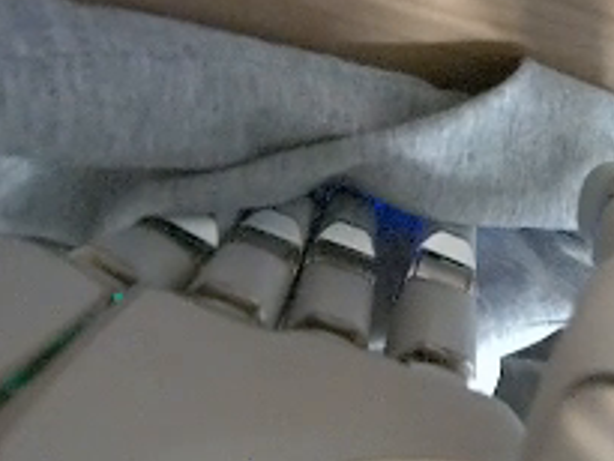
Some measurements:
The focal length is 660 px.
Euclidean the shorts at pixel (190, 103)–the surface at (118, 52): 1.3 cm.
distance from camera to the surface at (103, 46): 10.4 cm.
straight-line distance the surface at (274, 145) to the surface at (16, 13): 4.3 cm.
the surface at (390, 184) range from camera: 12.4 cm.
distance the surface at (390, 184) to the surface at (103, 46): 5.4 cm.
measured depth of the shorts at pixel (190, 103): 10.9 cm.
